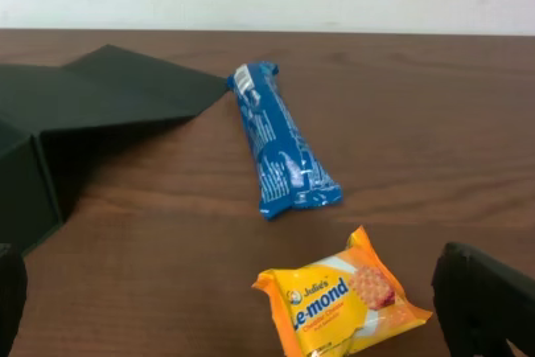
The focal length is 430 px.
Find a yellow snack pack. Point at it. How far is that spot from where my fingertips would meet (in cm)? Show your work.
Where the fingertips would meet: pixel (222, 277), depth ≈ 9.5 cm
Yellow snack pack: pixel (342, 308), depth ≈ 23.1 cm
Forward = object depth - fingertip depth = 23.1 - 9.5 = 13.6 cm
Right of the fingertips ≈ 6.5 cm
Down from the fingertips ≈ 6.7 cm
Total distance = √(forward² + right² + down²) = √(13.6² + 6.5² + 6.7²) = 16.5 cm
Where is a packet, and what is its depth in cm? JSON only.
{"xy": [299, 187], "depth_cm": 29.9}
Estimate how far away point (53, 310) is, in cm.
25.2
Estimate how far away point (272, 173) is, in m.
0.314
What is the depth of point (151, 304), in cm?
25.5
